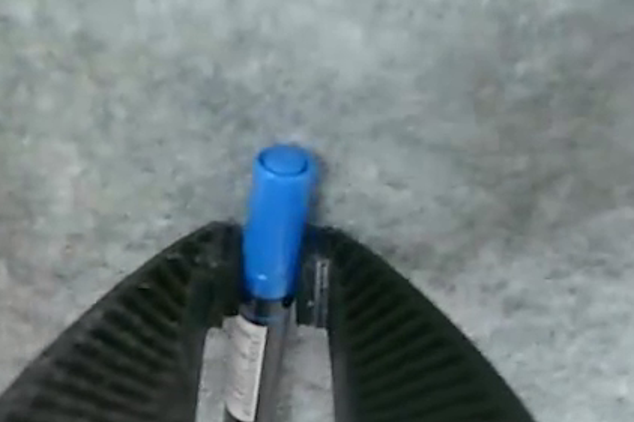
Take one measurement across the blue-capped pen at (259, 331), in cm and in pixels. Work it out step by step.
Actual span ≈ 1.1 cm
Edges: (228, 327), (286, 336)
Span in pixels = √((286 − 228)² + (336 − 327)²) = 59 px
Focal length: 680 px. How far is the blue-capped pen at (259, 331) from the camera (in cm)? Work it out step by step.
Depth = focal length × actual span ÷ span in pixels = 680 × 1.1 ÷ 59 = 12.7 cm
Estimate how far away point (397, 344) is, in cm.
9.8
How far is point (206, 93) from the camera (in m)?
0.111
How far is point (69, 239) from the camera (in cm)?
13.2
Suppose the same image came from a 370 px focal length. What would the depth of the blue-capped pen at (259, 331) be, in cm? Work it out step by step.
Depth = focal length × actual span ÷ span in pixels = 370 × 1.1 ÷ 59 = 6.9 cm
